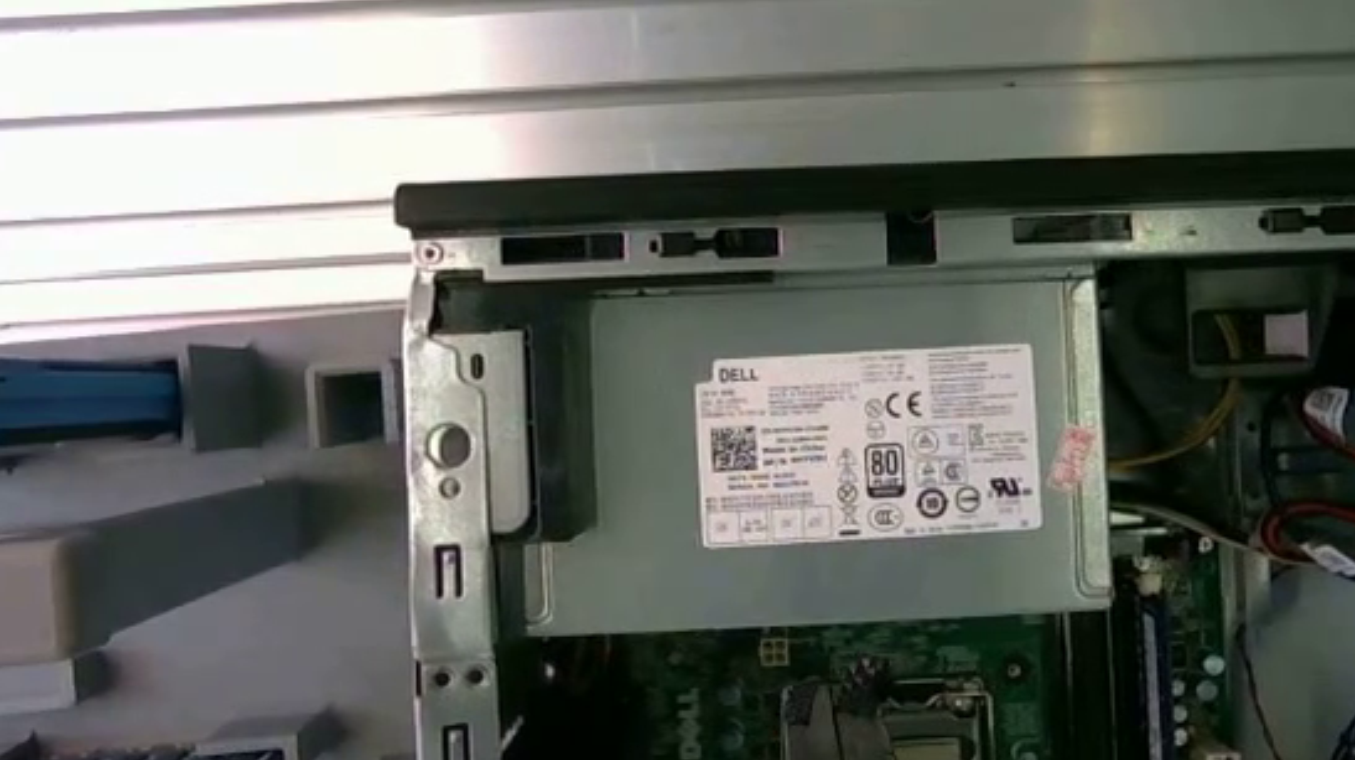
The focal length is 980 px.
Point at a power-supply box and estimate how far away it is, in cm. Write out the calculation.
Location: (823, 454)
Endpoints: (592, 463), (1097, 445)
Apparent span = sqrt((1097 - 592)^2 + (463 - 445)^2) = 505 px
Physical span: about 11.5 cm
Depth = focal length * physical span / apparent span = 980 * 11.5 / 505 = 22.3 cm
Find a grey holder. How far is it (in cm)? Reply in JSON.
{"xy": [206, 578], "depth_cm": 30.2}
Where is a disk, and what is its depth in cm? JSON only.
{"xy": [82, 399], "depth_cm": 28.9}
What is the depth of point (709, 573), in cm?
22.1
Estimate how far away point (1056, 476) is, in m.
0.22
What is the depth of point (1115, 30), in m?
0.39
